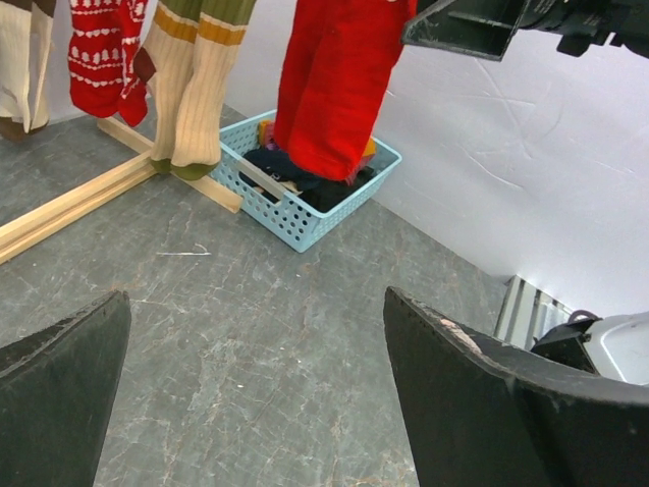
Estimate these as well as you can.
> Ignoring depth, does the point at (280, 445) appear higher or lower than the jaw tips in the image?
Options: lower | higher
lower
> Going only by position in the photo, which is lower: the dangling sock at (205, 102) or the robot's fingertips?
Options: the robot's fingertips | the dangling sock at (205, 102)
the robot's fingertips
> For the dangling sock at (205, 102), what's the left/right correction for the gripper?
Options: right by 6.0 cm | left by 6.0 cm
left by 6.0 cm
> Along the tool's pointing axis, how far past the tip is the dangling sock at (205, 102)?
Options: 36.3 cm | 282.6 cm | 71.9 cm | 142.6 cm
36.3 cm
